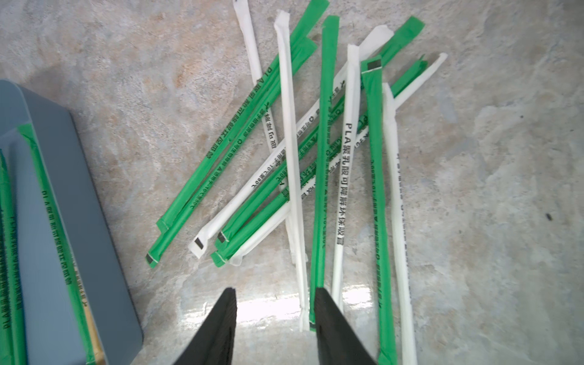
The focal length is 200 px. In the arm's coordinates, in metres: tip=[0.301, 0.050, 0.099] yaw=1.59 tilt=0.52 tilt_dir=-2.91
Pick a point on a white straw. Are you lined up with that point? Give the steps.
White straw: at (299, 240)
Going straight down, the gripper lands at: (293, 250)
Gap right in the image ~ 0.005 m
Gap up in the image ~ 0.010 m
Image right, in the arm's axes = (cos(yaw), sin(yaw)) = (cos(1.59), sin(1.59)) = (-0.019, 1.000)
Image up, in the arm's axes = (-sin(yaw), cos(yaw)) = (-1.000, -0.019)
Move = gap right * image right + gap up * image up = 0.005 * (-0.019, 1.000) + 0.010 * (-1.000, -0.019) = (-0.010, 0.005) m
Target = tip + move = (0.301, 0.050) + (-0.010, 0.005) = (0.291, 0.055) m
Distance to move = sqrt((-0.010)**2 + 0.005**2) = 0.011 m
Lined up (within 0.02 m)? 0.011 < 0.02, so yes
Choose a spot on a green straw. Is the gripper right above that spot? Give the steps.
Green straw: at (76, 297)
Going straight down, the gripper lands at: (293, 250)
Gap right in the image ~ -0.212 m
Gap up in the image ~ -0.050 m
Image right, in the arm's axes = (cos(yaw), sin(yaw)) = (cos(1.59), sin(1.59)) = (-0.019, 1.000)
Image up, in the arm's axes = (-sin(yaw), cos(yaw)) = (-1.000, -0.019)
Move = gap right * image right + gap up * image up = -0.212 * (-0.019, 1.000) + (-0.050) * (-1.000, -0.019) = (0.054, -0.211) m
Target = tip + move = (0.301, 0.050) + (0.054, -0.211) = (0.355, -0.161) m
Distance to move = sqrt(0.054**2 + (-0.211)**2) = 0.218 m
Lined up (within 0.02 m)? 0.218 >= 0.02, so no
